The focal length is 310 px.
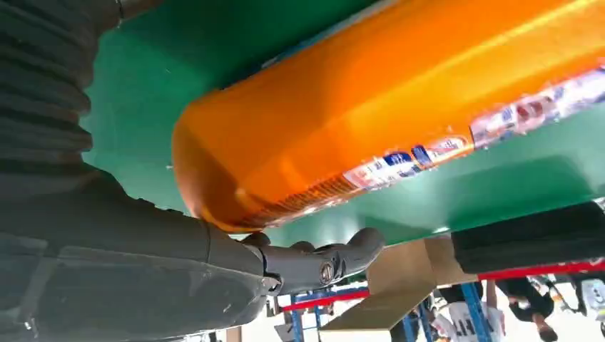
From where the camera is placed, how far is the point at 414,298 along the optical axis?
828 millimetres
